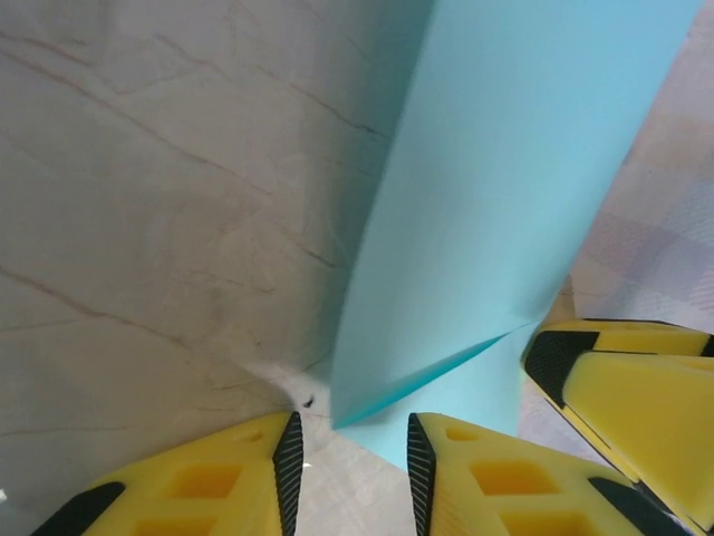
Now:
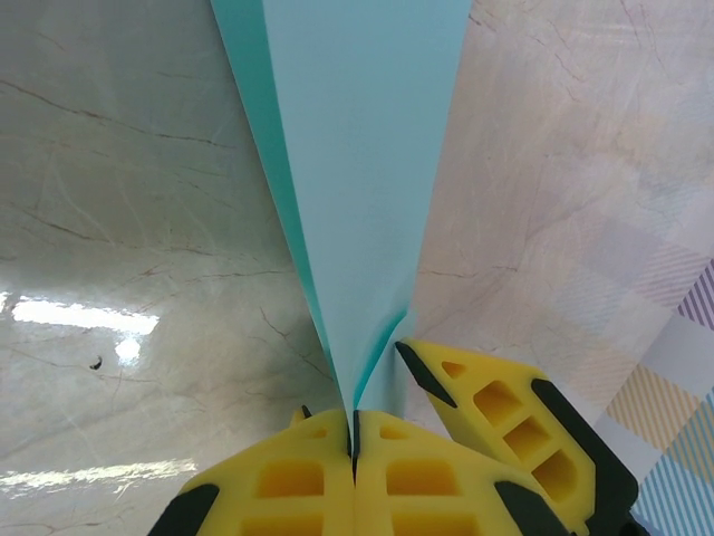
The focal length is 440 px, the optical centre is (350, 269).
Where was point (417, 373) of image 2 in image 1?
moved
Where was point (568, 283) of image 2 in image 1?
[671, 299]
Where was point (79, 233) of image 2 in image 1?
[328, 261]
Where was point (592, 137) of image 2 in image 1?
out of view
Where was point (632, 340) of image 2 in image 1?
hidden
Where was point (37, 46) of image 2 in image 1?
[345, 54]
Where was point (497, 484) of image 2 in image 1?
on the gripper
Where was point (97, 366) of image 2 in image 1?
[308, 404]
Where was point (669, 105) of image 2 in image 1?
out of view
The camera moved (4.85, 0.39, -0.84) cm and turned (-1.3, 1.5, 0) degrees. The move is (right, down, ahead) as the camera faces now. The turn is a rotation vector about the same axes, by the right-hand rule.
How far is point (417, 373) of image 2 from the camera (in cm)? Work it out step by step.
Match in image 1: it moved, so can't triangulate
Estimated depth ≈ 13.3 cm
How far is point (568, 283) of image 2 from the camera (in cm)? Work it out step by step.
Match in image 1: (671, 299)
Lens distortion: small
Without the rotation = (671, 299) rotated by (1.3, -1.5, 0) degrees = (653, 289)
Disparity in x = 653 - 568 = 85 px
Pixels from centre = 653 - 350 = 303 px
Depth = (focal length × move right - pixels from centre × move ahead) / disparity = (440 × 4.85 - 303 × (-0.84)) / 85 = (2134 - (-254.52)) / 85 = 2388.52 / 85 = 28.1 cm
